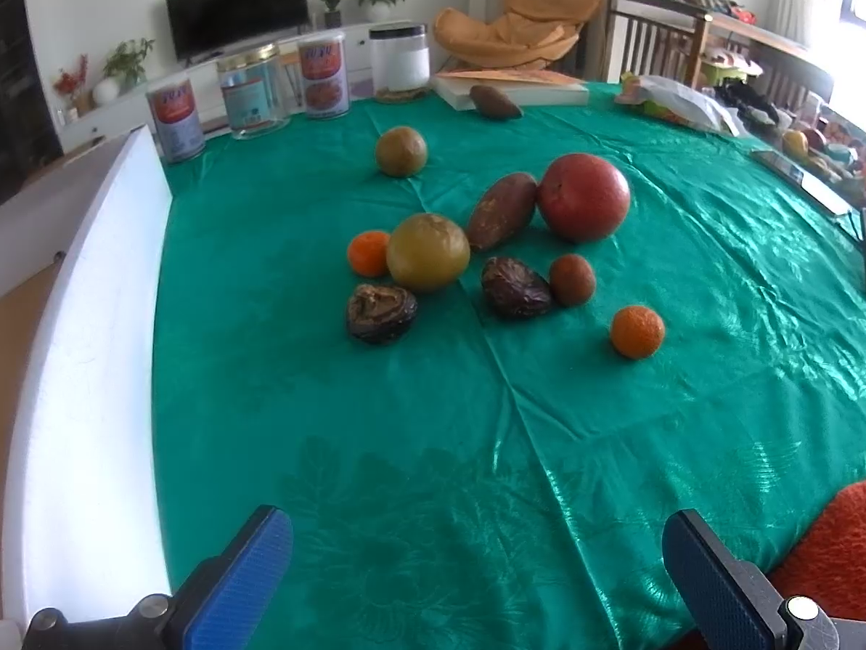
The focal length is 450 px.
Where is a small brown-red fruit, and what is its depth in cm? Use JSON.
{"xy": [572, 278], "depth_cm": 25.9}
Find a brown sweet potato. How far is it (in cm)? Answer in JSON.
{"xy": [501, 209], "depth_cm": 29.7}
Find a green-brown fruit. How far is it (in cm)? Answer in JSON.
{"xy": [401, 151], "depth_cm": 36.2}
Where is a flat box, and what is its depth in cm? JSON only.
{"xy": [517, 88], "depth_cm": 51.9}
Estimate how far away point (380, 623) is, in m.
0.163
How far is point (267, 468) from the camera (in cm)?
20.5
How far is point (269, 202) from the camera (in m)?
0.365
